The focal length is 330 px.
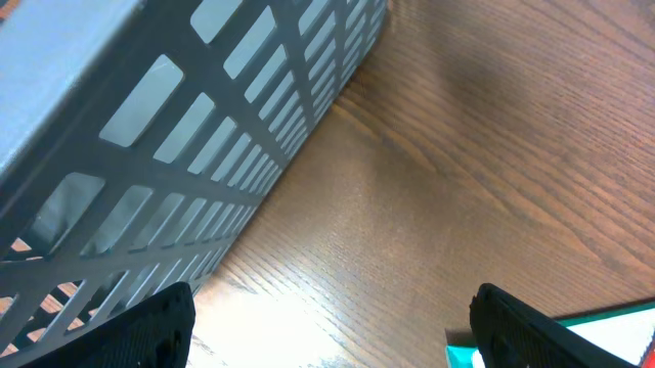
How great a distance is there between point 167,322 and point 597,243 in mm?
344

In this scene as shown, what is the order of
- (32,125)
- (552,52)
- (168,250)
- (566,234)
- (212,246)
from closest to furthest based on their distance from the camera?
(32,125), (168,250), (212,246), (566,234), (552,52)

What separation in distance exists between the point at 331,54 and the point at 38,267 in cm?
18.3

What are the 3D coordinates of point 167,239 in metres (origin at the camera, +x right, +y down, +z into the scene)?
(-0.081, 0.027, 0.165)

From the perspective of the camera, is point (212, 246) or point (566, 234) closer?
point (212, 246)

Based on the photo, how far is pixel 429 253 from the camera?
0.980 feet

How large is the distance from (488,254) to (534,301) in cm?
5.4

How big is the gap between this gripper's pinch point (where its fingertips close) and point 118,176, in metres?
0.08

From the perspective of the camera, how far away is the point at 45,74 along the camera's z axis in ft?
0.23

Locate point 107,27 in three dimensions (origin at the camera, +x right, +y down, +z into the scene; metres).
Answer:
(-0.049, -0.035, 0.072)

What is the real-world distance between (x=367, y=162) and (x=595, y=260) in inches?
8.51

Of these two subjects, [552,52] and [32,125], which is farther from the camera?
[552,52]

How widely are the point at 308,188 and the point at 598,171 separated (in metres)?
0.27

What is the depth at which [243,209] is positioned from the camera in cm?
25.6

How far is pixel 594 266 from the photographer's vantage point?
0.939 feet

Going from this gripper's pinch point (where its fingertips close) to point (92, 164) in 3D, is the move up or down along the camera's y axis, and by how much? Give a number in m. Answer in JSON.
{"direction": "up", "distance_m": 0.040}

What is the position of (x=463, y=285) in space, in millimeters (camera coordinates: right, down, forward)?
(117, 89, 292)

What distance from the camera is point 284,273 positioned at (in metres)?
0.31

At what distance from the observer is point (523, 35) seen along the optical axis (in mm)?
323

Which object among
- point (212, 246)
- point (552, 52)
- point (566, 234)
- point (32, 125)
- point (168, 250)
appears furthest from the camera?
point (552, 52)

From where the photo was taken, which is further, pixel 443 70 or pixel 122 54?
pixel 443 70

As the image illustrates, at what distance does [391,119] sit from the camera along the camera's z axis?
12.60 inches

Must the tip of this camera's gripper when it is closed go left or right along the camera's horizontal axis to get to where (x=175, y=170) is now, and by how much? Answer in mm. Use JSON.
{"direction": "left", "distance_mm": 61}

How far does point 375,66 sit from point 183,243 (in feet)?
0.80

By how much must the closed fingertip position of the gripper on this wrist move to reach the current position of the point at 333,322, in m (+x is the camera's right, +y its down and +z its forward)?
(0.003, 0.089, 0.201)

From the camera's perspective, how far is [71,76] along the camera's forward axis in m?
0.07

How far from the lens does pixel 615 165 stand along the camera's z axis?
0.978 ft
